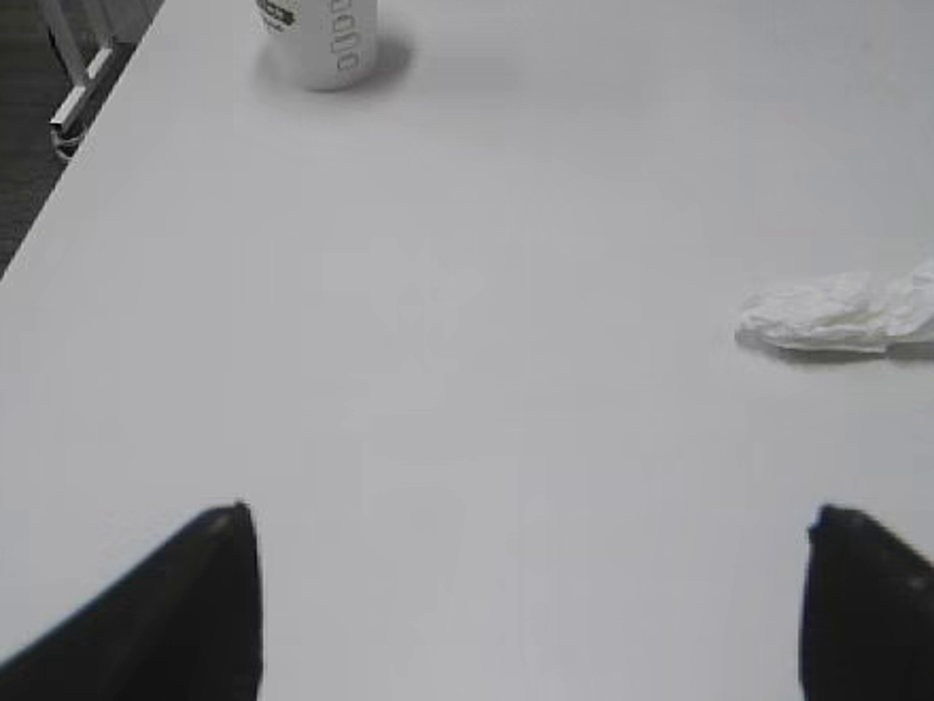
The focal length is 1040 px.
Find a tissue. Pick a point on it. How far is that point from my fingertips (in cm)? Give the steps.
Where the fingertips would meet: at (530, 592), depth ≈ 12.0 cm
Tissue: at (856, 313), depth ≈ 44.3 cm
Ahead = object depth − fingertip depth = 44.3 − 12.0 = 32.3 cm
Right of the fingertips ≈ 14.4 cm
Down from the fingertips ≈ -3.1 cm
Straight-line distance = √(ahead² + right² + down²) = √(32.3² + 14.4² + (-3.1)²) = 35.5 cm
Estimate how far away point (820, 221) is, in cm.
50.9
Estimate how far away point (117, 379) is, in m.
0.45
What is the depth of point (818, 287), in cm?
45.4
